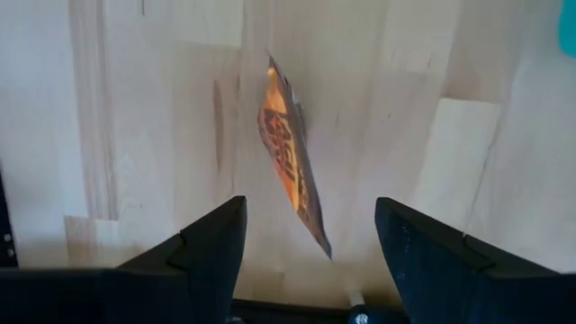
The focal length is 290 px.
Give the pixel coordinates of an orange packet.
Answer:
(292, 184)

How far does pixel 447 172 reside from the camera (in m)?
0.220

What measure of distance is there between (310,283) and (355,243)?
0.054 m

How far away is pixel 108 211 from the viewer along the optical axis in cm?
24.0

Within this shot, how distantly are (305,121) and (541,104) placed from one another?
16.6 centimetres

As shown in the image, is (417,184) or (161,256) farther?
(417,184)

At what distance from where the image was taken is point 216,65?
20.4 centimetres

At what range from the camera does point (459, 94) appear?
0.203 metres

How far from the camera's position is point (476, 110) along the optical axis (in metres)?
0.206

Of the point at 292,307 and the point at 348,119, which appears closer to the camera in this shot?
the point at 348,119

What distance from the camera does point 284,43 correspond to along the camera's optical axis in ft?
0.651

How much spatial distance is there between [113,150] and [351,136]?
0.182 metres

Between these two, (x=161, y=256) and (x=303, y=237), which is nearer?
(x=161, y=256)

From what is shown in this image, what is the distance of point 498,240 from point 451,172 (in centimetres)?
7.4

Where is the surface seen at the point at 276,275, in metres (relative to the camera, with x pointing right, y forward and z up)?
(-0.008, 0.252, -0.100)

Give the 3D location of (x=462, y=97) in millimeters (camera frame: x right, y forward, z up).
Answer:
(123, 204, 44)

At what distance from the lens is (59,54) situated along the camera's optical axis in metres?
0.206

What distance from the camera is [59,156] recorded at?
22.8cm
